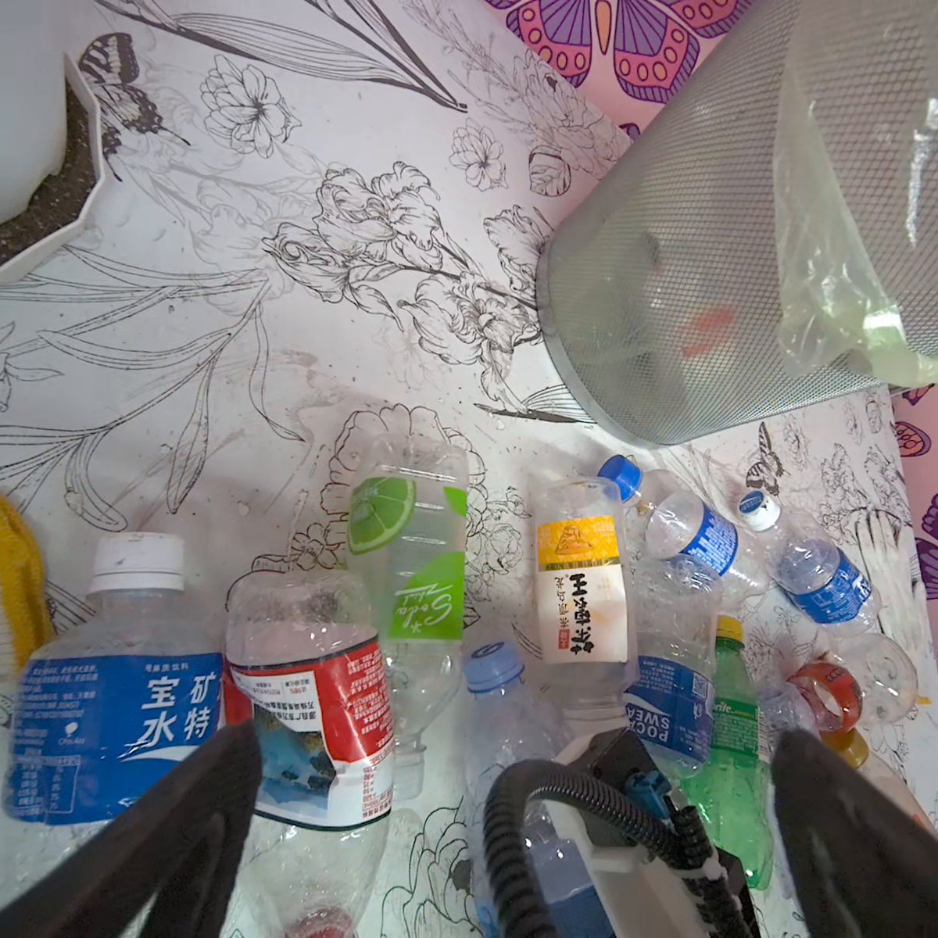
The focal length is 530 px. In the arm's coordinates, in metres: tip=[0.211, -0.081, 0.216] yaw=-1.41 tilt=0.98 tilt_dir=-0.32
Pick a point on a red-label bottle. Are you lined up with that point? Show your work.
Red-label bottle: pixel (312, 699)
Going straight down, the gripper lands at: (315, 714)
Error right in the image ≈ -0.001 m
Error up in the image ≈ 0.005 m
Image right, in the arm's axes = (cos(yaw), sin(yaw)) = (cos(-1.41), sin(-1.41)) = (0.160, -0.987)
Image up, in the arm's axes = (-sin(yaw), cos(yaw)) = (0.987, 0.160)
Move = error right · image right + error up · image up = -0.001 · (0.160, -0.987) + 0.005 · (0.987, 0.160) = (0.005, 0.002) m
Goal = tip + move = (0.211, -0.081) + (0.005, 0.002) = (0.216, -0.079) m
Length of the move = √(0.005² + 0.002²) = 0.005 m
Lined up (within 0.02 m)? 0.005 < 0.02, so yes
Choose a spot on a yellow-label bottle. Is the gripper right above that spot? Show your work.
Yellow-label bottle: pixel (581, 585)
Going straight down, the gripper lands at: (315, 714)
Error right in the image ≈ 0.156 m
Error up in the image ≈ 0.059 m
Image right, in the arm's axes = (cos(yaw), sin(yaw)) = (cos(-1.41), sin(-1.41)) = (0.160, -0.987)
Image up, in the arm's axes = (-sin(yaw), cos(yaw)) = (0.987, 0.160)
Move = error right · image right + error up · image up = 0.156 · (0.160, -0.987) + 0.059 · (0.987, 0.160) = (0.083, -0.145) m
Goal = tip + move = (0.211, -0.081) + (0.083, -0.145) = (0.294, -0.226) m
Length of the move = √(0.083² + (-0.145)²) = 0.167 m
Lined up (within 0.02 m)? 0.167 ≥ 0.02, so no
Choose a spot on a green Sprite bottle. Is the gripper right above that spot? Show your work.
Green Sprite bottle: pixel (731, 754)
Going straight down, the gripper lands at: (315, 714)
Error right in the image ≈ 0.282 m
Error up in the image ≈ -0.037 m
Image right, in the arm's axes = (cos(yaw), sin(yaw)) = (cos(-1.41), sin(-1.41)) = (0.160, -0.987)
Image up, in the arm's axes = (-sin(yaw), cos(yaw)) = (0.987, 0.160)
Move = error right · image right + error up · image up = 0.282 · (0.160, -0.987) + (-0.037) · (0.987, 0.160) = (0.009, -0.284) m
Goal = tip + move = (0.211, -0.081) + (0.009, -0.284) = (0.220, -0.365) m
Length of the move = √(0.009² + (-0.284)²) = 0.284 m
Lined up (within 0.02 m)? 0.284 ≥ 0.02, so no
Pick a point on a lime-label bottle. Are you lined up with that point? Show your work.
Lime-label bottle: pixel (413, 560)
Going straight down, the gripper lands at: (315, 714)
Error right in the image ≈ 0.043 m
Error up in the image ≈ 0.062 m
Image right, in the arm's axes = (cos(yaw), sin(yaw)) = (cos(-1.41), sin(-1.41)) = (0.160, -0.987)
Image up, in the arm's axes = (-sin(yaw), cos(yaw)) = (0.987, 0.160)
Move = error right · image right + error up · image up = 0.043 · (0.160, -0.987) + 0.062 · (0.987, 0.160) = (0.068, -0.033) m
Goal = tip + move = (0.211, -0.081) + (0.068, -0.033) = (0.279, -0.114) m
Length of the move = √(0.068² + (-0.033)²) = 0.076 m
Lined up (within 0.02 m)? 0.076 ≥ 0.02, so no
